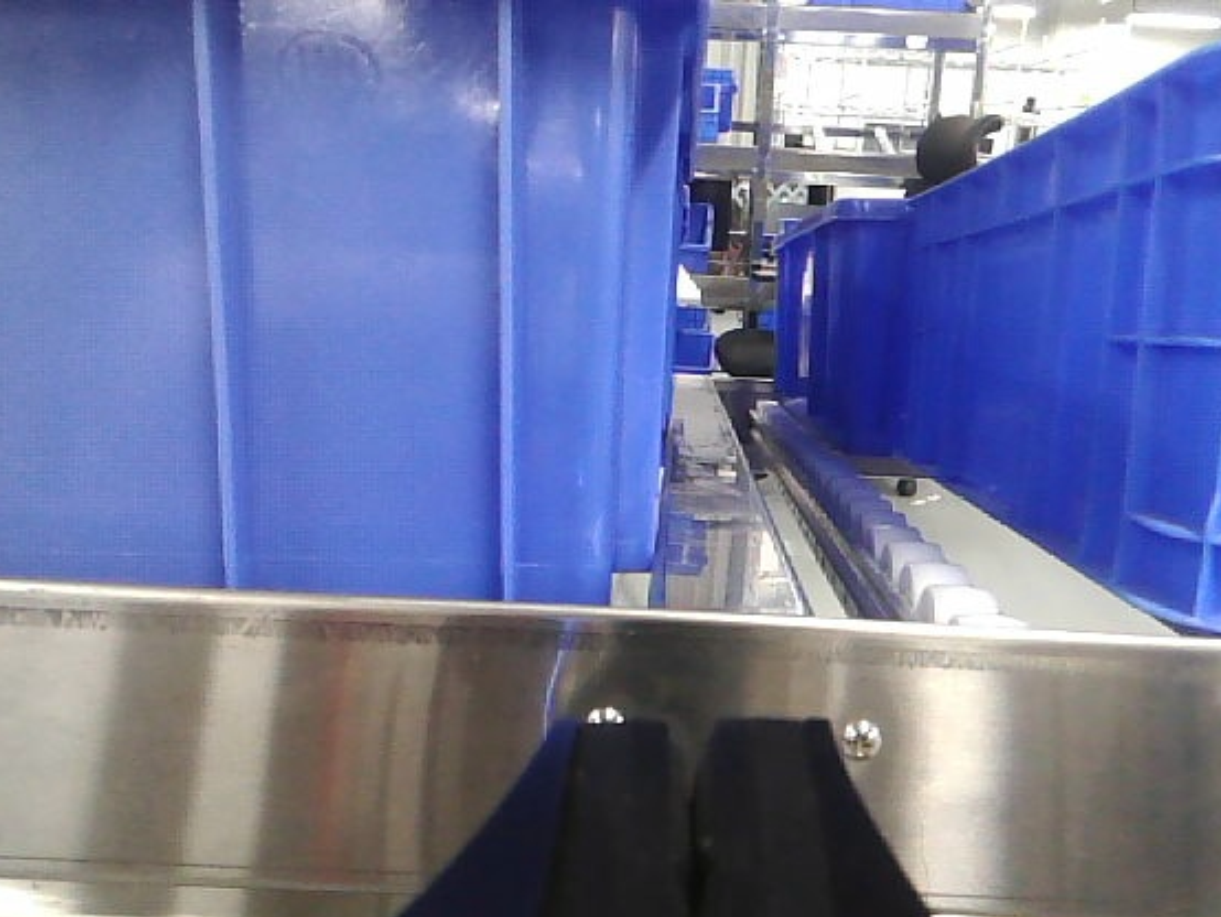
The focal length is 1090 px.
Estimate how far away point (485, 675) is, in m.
0.242
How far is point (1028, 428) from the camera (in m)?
0.450
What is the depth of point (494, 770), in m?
0.243
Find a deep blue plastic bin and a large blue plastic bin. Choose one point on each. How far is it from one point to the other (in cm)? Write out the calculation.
Deep blue plastic bin: pixel (840, 347), depth ~ 74.5 cm
Large blue plastic bin: pixel (1153, 298), depth ~ 33.0 cm
Difference in the image plane ~ 4.9 cm
Depth difference = 74.5 - 33.0 = 41.5 cm
Total distance = sqrt(difference in the image plane**2 + depth difference**2) = sqrt(4.9**2 + 41.5**2) = 41.8 cm
